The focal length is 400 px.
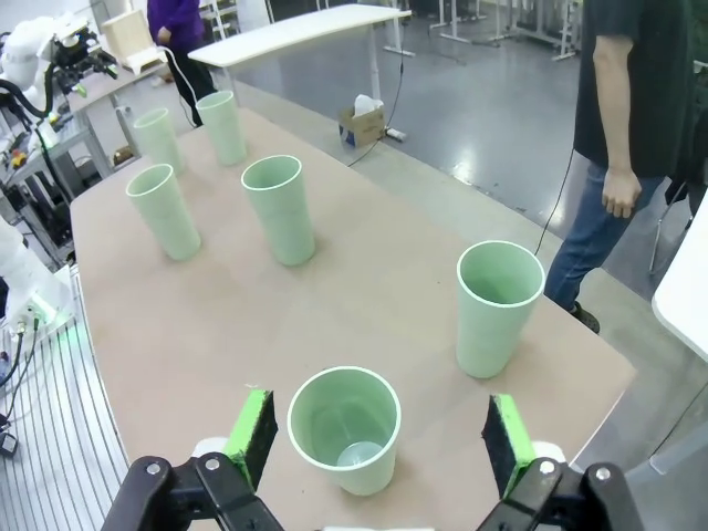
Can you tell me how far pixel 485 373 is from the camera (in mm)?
455

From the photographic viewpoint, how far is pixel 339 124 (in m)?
2.649

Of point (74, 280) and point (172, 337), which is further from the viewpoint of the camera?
point (74, 280)

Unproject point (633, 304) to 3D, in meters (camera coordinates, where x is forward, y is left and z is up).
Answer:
(1.491, -1.265, -0.108)

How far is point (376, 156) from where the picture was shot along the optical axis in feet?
8.192

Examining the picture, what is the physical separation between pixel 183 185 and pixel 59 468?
0.688m

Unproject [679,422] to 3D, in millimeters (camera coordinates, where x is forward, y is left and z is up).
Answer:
(1099, -1263, -548)

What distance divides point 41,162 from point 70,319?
158.8 centimetres

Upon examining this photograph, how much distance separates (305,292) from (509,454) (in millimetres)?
514

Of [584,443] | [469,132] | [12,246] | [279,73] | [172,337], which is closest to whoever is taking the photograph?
[584,443]

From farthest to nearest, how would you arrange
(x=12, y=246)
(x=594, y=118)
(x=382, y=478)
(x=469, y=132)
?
(x=469, y=132)
(x=594, y=118)
(x=12, y=246)
(x=382, y=478)

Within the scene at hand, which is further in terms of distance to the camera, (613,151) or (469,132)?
(469,132)

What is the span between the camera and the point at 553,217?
6.371ft

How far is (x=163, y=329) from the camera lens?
0.584 m

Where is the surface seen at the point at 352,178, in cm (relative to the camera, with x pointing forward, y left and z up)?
(78.1, 0.4, 20.6)

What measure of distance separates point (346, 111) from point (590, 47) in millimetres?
1997

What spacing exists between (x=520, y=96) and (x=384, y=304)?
10.472 feet

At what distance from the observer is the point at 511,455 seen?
9.7 cm

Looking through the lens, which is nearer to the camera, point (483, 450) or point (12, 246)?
point (483, 450)

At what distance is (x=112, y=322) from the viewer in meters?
0.607

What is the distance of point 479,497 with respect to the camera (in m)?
0.373

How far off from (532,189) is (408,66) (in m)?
2.275

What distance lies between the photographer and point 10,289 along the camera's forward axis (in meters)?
0.728
